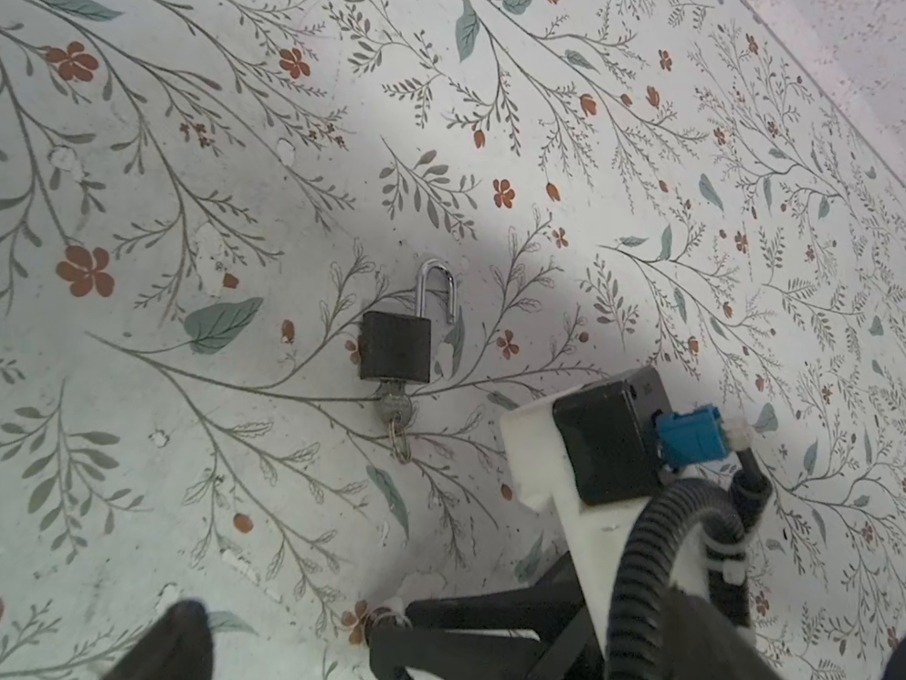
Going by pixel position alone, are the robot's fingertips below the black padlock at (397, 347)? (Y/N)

Y.

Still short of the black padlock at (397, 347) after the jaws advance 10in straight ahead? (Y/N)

N

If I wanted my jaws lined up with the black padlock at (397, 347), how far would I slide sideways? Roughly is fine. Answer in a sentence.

To line the gripper up with the black padlock at (397, 347), it needs to move 2cm to the left.

